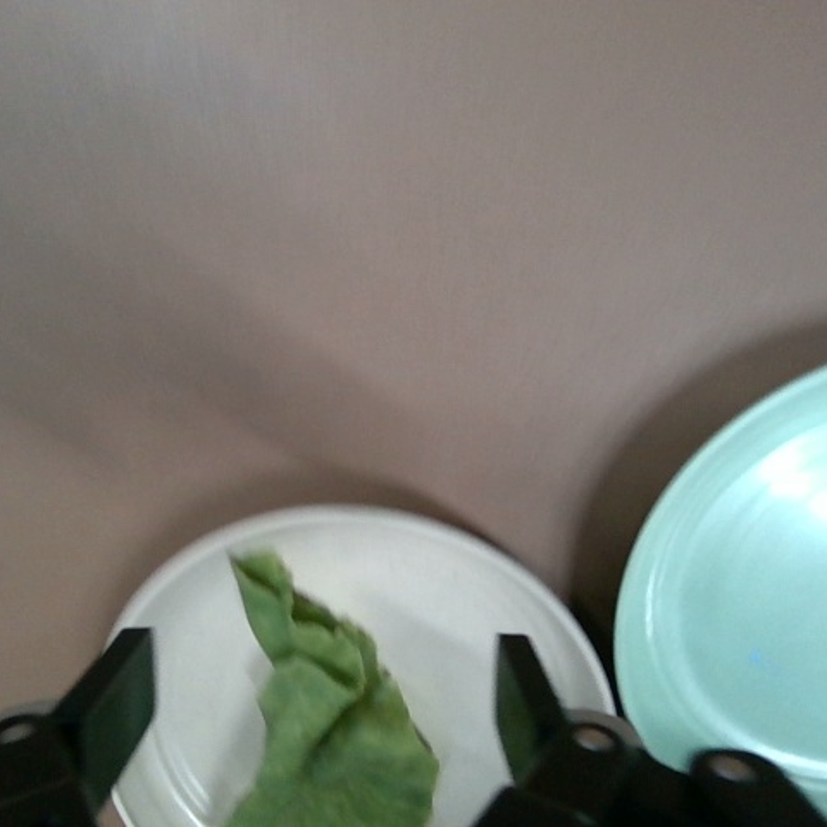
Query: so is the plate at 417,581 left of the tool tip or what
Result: Nope
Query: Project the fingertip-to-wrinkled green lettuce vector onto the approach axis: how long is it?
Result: The wrinkled green lettuce: 3.3 inches.
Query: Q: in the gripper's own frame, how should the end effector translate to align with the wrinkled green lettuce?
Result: Shift it 0.1 inches to the right and 3.0 inches down.
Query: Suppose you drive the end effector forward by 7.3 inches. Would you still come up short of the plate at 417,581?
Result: Nope
